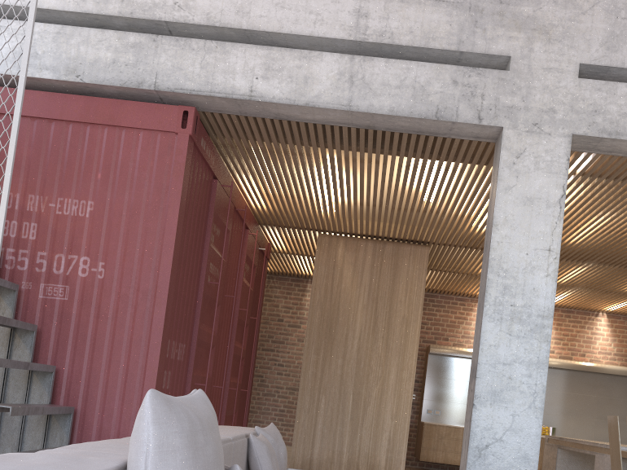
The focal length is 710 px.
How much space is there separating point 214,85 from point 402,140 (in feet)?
5.21

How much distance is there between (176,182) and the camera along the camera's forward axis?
19.1ft

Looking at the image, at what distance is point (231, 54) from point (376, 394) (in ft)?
15.8

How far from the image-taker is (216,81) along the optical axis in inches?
232

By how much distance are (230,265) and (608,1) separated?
4.45 metres

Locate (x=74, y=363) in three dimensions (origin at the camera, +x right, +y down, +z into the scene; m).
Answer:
(-1.86, 1.00, 5.56)

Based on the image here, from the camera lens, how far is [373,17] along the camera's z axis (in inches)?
233

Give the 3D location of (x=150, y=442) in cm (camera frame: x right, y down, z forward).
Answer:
(-37, 47, 159)

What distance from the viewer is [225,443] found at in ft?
9.64

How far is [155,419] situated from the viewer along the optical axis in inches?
63.1

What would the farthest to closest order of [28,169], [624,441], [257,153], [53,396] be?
1. [624,441]
2. [257,153]
3. [28,169]
4. [53,396]

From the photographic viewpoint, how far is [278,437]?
13.1ft

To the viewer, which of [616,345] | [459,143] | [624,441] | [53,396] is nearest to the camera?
[53,396]

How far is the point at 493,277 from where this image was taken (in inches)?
212

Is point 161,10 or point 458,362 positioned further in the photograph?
point 458,362

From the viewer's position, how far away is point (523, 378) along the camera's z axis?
519 cm

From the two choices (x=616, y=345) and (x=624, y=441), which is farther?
(x=616, y=345)

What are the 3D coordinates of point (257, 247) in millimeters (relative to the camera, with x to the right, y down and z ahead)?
(-727, 168, 9487)

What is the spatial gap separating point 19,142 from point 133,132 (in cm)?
91

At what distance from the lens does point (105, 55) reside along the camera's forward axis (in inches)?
236

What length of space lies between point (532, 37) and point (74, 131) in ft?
12.0

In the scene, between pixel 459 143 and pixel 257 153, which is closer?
pixel 459 143

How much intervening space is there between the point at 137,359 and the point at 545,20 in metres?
4.10
